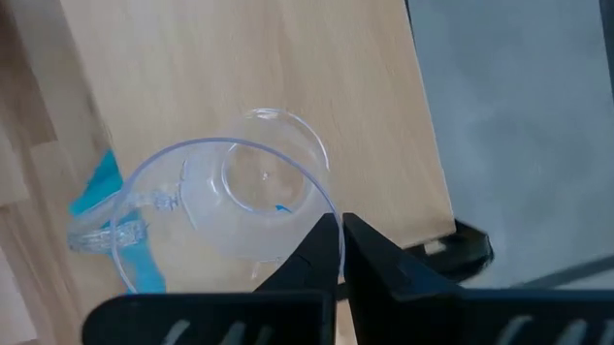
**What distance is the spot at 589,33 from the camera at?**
~111.2 centimeters

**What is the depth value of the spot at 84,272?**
~33.7 centimeters

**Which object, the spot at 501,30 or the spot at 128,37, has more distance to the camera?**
the spot at 501,30

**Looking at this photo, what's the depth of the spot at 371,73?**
~19.4 centimeters

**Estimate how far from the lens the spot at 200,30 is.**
~18.3 centimeters

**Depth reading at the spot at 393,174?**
~20.3 centimeters

